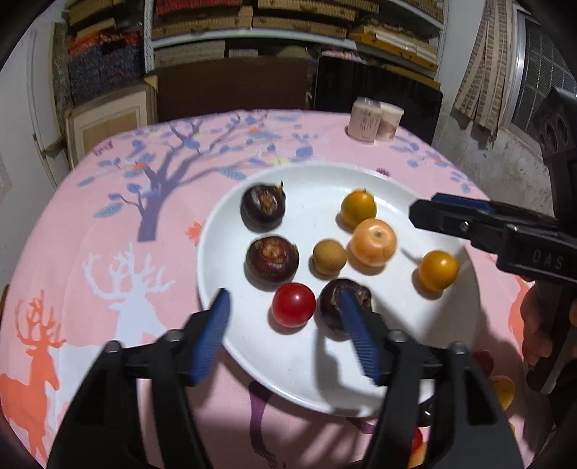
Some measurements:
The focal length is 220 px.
### Check which of the red tomato near (292, 304) and the pale orange fruit near (373, 241) is farther from the camera. Tell me briefly.
The pale orange fruit.

### Check which of the small tan fruit near (329, 256) and the white plate near (364, 177) is farther from the camera. Tell me briefly.
The white plate.

### Check which of the spot at (146, 274) and the spot at (409, 71) is farther from the camera. Tell me briefly.
The spot at (409, 71).

